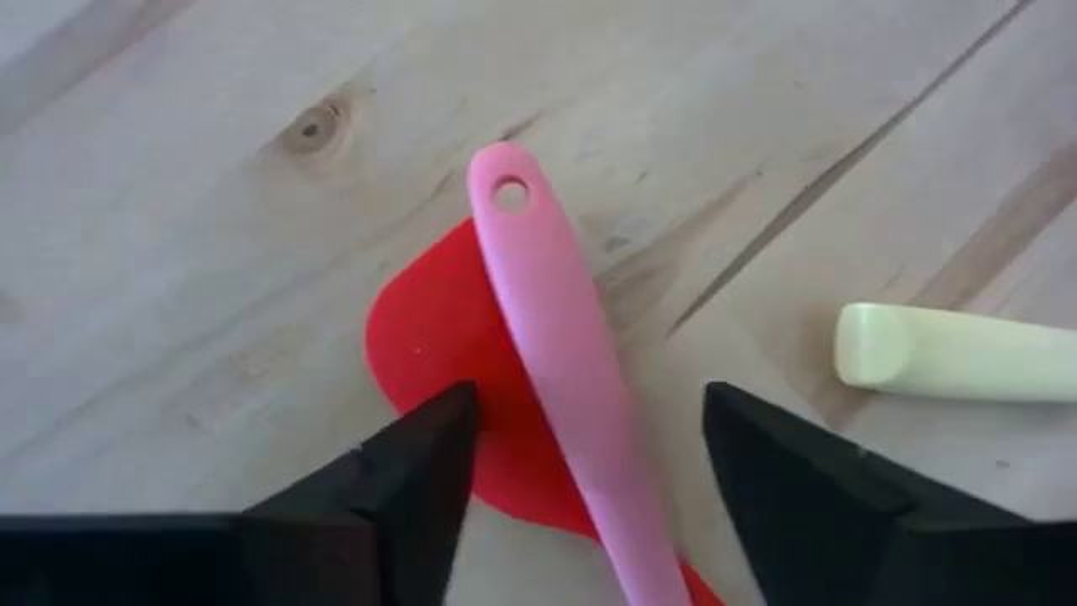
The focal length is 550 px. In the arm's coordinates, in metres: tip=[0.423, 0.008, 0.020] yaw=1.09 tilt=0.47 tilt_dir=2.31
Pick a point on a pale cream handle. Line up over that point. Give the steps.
Pale cream handle: pixel (960, 350)
Where the gripper would land: (593, 403)
Error right in the image ≈ 0.077 m
Error up in the image ≈ 0.011 m
Image right, in the arm's axes = (cos(yaw), sin(yaw)) = (cos(1.09), sin(1.09)) = (0.462, 0.887)
Image up, in the arm's axes = (-sin(yaw), cos(yaw)) = (-0.887, 0.462)
Move = error right × image right + error up × image up = 0.077 × (0.462, 0.887) + 0.011 × (-0.887, 0.462) = (0.026, 0.073) m
Target = tip + move = (0.423, 0.008) + (0.026, 0.073) = (0.449, 0.081) m
Length of the move = √(0.026² + 0.073²) = 0.077 m
Lined up before the move (within 0.02 m)? 0.077 ≥ 0.02, so no
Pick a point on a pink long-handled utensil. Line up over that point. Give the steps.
Pink long-handled utensil: pixel (556, 364)
Where the gripper would land: (593, 403)
Error right in the image ≈ -0.011 m
Error up in the image ≈ 0.008 m
Image right, in the arm's axes = (cos(yaw), sin(yaw)) = (cos(1.09), sin(1.09)) = (0.462, 0.887)
Image up, in the arm's axes = (-sin(yaw), cos(yaw)) = (-0.887, 0.462)
Move = error right × image right + error up × image up = -0.011 × (0.462, 0.887) + 0.008 × (-0.887, 0.462) = (-0.012, -0.006) m
Target = tip + move = (0.423, 0.008) + (-0.012, -0.006) = (0.411, 0.002) m
Length of the move = √((-0.012)² + (-0.006)²) = 0.013 m
Lined up before the move (within 0.02 m)? 0.013 < 0.02, so yes
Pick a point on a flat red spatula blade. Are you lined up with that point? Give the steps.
Flat red spatula blade: pixel (428, 379)
Where the gripper would land: (593, 403)
Error right in the image ≈ -0.033 m
Error up in the image ≈ 0.005 m
Image right, in the arm's axes = (cos(yaw), sin(yaw)) = (cos(1.09), sin(1.09)) = (0.462, 0.887)
Image up, in the arm's axes = (-sin(yaw), cos(yaw)) = (-0.887, 0.462)
Move = error right × image right + error up × image up = -0.033 × (0.462, 0.887) + 0.005 × (-0.887, 0.462) = (-0.020, -0.027) m
Target = tip + move = (0.423, 0.008) + (-0.020, -0.027) = (0.403, -0.019) m
Length of the move = √((-0.020)² + (-0.027)²) = 0.034 m
Lined up (within 0.02 m)? 0.034 ≥ 0.02, so no
